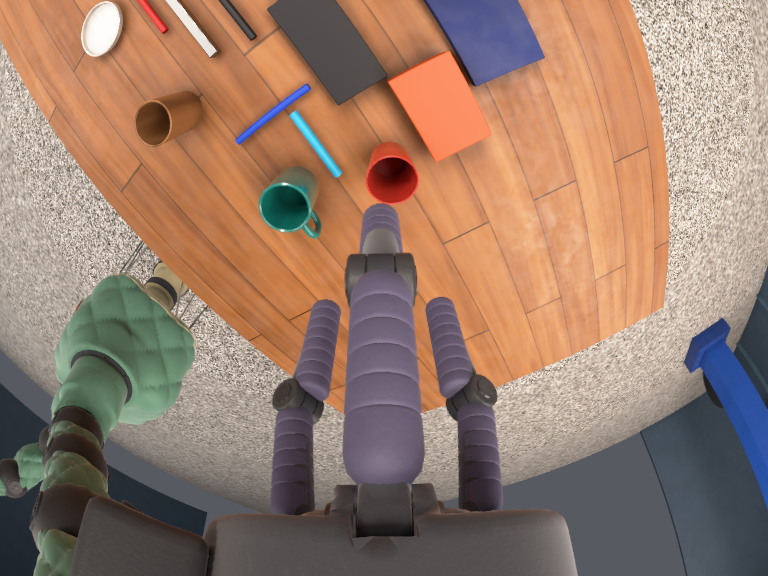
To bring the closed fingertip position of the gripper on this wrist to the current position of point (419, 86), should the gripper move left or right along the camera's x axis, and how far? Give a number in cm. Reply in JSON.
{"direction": "right", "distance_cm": 4.5}

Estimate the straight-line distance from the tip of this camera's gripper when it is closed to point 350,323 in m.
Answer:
0.068

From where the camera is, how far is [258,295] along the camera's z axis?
62.9 cm

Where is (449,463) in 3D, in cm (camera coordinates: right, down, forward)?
(75.8, 203.0, 332.1)

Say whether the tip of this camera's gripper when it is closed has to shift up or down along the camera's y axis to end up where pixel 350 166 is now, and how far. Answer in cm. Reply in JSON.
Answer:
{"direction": "up", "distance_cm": 19.0}

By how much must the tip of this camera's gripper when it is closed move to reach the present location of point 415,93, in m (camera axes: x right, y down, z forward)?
(0.041, -0.251, 0.227)

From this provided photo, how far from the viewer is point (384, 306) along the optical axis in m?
0.063

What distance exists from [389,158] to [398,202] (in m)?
0.097

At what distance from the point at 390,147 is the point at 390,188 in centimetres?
5.9

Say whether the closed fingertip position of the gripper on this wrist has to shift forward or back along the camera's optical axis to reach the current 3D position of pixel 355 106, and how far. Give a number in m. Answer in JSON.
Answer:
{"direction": "forward", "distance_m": 0.279}

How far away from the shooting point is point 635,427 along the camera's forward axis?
333.8 centimetres

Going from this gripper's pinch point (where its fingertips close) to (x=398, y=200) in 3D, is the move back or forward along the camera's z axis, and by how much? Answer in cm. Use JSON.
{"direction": "forward", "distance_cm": 27.7}

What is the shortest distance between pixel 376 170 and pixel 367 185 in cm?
9.2

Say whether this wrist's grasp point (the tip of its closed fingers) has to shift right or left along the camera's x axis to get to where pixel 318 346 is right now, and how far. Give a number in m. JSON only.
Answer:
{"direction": "left", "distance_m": 0.025}

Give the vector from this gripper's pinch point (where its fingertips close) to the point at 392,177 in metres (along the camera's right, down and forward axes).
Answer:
(0.013, -0.171, 0.338)

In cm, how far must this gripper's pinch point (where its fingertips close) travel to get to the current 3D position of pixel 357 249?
44.2

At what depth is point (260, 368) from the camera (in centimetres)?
211.3

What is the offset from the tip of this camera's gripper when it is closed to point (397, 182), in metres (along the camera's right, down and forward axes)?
(0.020, -0.157, 0.319)

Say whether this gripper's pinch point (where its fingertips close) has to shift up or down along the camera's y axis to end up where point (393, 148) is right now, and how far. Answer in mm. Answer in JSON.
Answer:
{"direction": "up", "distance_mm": 189}

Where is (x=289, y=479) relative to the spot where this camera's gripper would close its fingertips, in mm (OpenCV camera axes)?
(-28, 53, -50)
